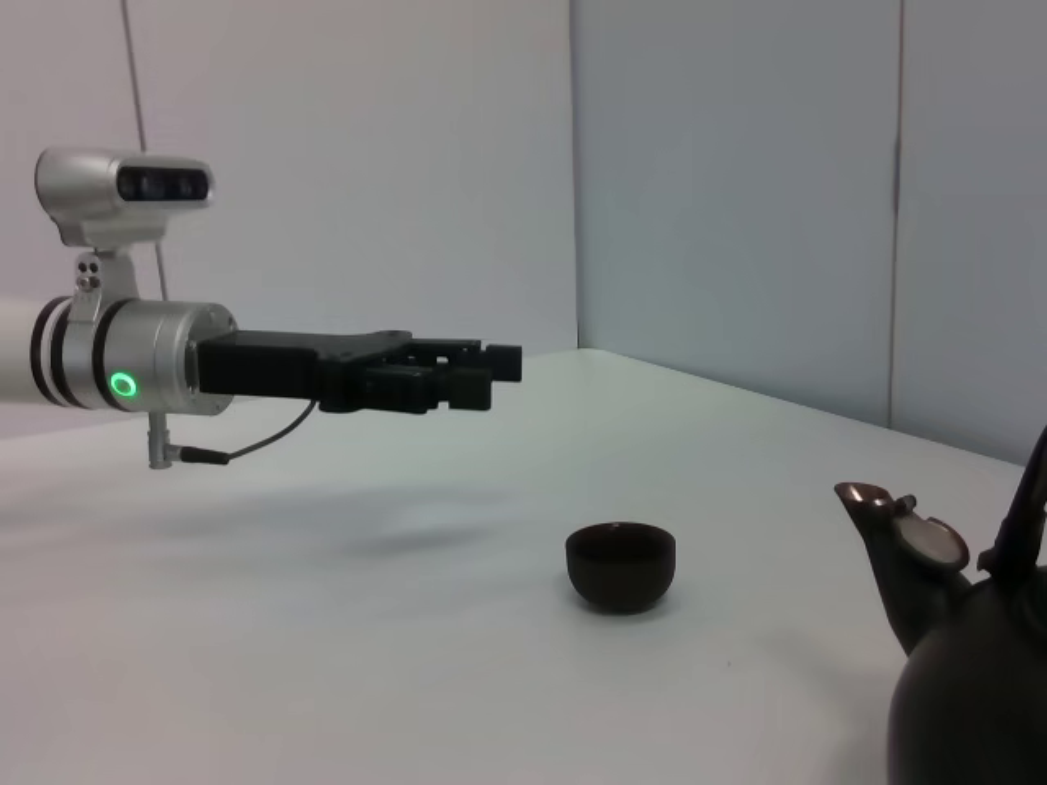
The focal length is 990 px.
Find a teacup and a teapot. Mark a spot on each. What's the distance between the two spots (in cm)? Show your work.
Teacup: at (620, 565), depth ≈ 43.6 cm
Teapot: at (964, 695), depth ≈ 25.9 cm
Offset in the image plane ≈ 7.3 cm
Depth offset = 43.6 − 25.9 = 17.7 cm
Distance = √(offset in the image plane² + depth offset²) = √(7.3² + 17.7²) = 19.1 cm
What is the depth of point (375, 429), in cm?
76.0
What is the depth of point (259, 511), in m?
0.60
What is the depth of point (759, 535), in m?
0.53
